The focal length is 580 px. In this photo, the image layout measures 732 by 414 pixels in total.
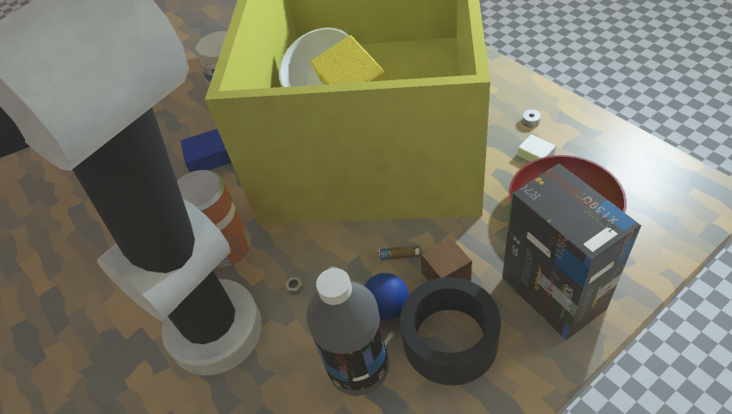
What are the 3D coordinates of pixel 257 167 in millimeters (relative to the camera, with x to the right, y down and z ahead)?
(-131, -47, 705)

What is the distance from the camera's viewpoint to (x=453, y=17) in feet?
3.18

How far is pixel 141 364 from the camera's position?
0.68m

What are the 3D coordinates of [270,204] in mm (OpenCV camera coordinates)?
(-124, -3, 760)

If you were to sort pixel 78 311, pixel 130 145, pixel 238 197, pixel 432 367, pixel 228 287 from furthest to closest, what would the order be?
1. pixel 238 197
2. pixel 78 311
3. pixel 228 287
4. pixel 432 367
5. pixel 130 145

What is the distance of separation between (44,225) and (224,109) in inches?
15.46

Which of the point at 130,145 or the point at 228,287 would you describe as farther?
the point at 228,287

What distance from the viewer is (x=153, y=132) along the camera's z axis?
39.4cm

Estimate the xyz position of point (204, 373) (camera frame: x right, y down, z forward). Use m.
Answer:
(-0.181, 0.187, 0.655)

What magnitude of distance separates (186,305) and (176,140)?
1.347 feet

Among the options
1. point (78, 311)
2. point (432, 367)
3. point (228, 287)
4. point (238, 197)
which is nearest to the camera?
point (432, 367)

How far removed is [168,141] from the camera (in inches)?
36.32

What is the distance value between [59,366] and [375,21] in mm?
692

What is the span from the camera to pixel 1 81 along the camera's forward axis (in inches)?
11.44

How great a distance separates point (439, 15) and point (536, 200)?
1.677ft

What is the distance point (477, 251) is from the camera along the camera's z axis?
72.5cm

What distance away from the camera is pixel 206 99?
0.62 meters

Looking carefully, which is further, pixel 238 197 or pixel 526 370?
pixel 238 197

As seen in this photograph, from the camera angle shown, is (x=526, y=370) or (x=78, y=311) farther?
(x=78, y=311)

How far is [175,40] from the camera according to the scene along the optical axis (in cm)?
34.3

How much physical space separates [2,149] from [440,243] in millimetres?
457

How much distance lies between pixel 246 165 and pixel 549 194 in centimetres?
35.1

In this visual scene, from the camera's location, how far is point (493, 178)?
0.80m
